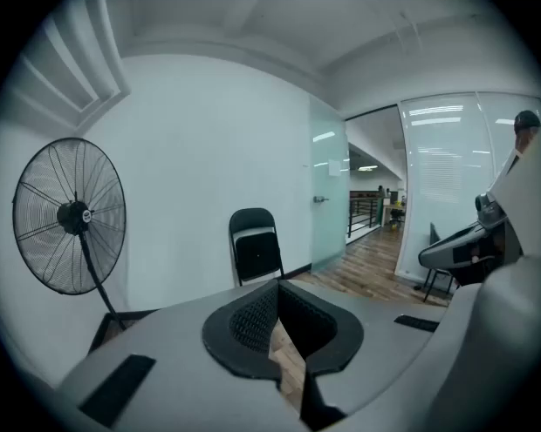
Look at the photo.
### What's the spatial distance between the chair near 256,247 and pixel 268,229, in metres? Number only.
0.23

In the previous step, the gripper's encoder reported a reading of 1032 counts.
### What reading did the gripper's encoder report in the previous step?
The encoder reported a reading of 1032 counts.

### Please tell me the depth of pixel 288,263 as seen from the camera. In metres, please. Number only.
1.56

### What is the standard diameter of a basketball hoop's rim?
The standard diameter of a basketball hoop's rim is 18 inches, or about 46 centimetres.

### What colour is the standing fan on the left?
The standing fan is black.

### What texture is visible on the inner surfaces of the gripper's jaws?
The inner surfaces have a fine, grid-like raised texture.

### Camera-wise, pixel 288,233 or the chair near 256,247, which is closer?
chair near 256,247

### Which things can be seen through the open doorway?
A dark railing, a wood-look floor and ceiling lights can be seen through the doorway.

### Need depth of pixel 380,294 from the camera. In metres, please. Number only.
1.05

